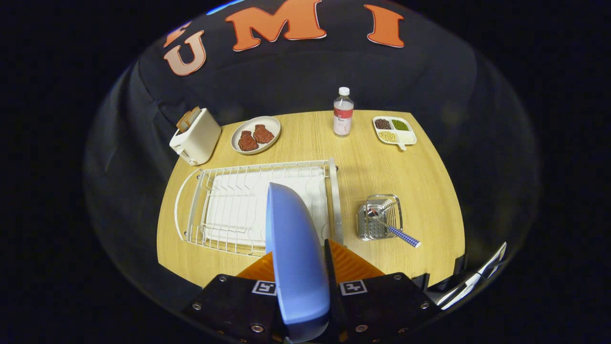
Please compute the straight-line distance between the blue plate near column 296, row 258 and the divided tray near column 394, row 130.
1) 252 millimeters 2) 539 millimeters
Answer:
2) 539 millimeters
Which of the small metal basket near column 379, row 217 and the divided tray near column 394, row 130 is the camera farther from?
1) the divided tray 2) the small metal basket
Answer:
1) the divided tray
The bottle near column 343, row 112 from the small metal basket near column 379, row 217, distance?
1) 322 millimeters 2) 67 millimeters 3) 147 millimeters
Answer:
1) 322 millimeters
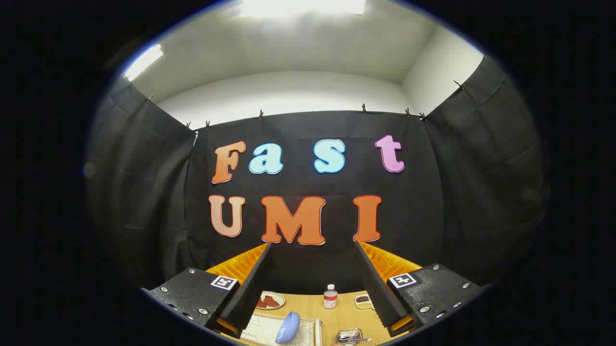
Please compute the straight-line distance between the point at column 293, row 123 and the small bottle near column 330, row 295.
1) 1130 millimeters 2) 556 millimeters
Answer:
1) 1130 millimeters
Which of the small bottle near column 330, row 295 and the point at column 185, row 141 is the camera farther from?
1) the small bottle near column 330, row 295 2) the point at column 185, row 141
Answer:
2) the point at column 185, row 141
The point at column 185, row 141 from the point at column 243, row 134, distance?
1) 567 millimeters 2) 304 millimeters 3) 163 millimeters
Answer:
1) 567 millimeters
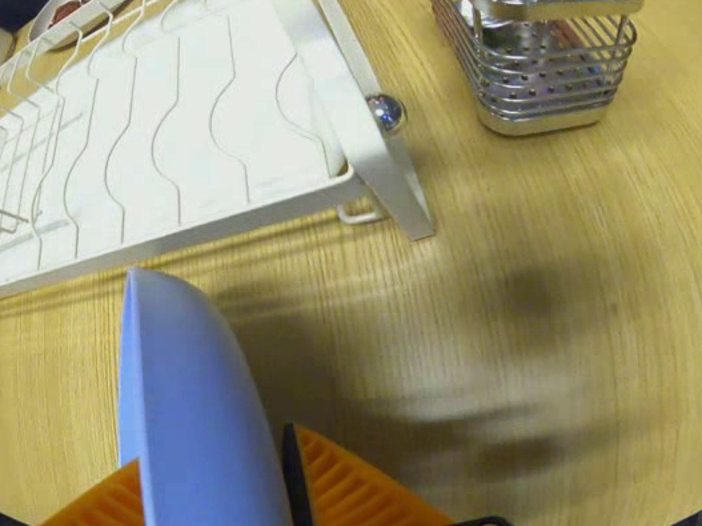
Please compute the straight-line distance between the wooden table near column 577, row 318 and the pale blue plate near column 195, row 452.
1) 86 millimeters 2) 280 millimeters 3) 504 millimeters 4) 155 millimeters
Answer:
4) 155 millimeters
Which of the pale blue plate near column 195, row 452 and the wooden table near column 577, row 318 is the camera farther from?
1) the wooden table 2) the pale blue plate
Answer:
1) the wooden table
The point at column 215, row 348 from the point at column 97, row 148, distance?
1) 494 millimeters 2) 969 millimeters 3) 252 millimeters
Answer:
3) 252 millimeters
